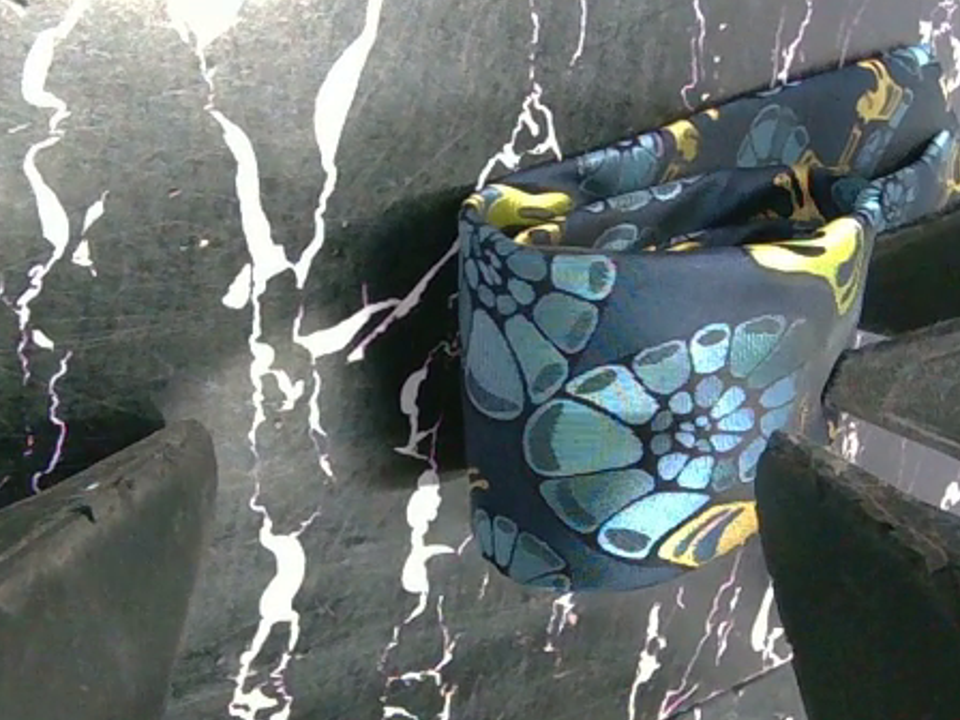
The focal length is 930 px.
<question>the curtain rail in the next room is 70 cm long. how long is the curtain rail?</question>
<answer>70 cm</answer>
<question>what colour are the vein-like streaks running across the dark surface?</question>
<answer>the streaks are mostly white.</answer>
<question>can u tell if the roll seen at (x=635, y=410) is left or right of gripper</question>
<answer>right</answer>
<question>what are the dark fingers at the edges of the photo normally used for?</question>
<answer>they're normally used for gripping and picking things up.</answer>
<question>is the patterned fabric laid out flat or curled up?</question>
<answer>it's curled up into a loose loop, with a tail end sticking out.</answer>
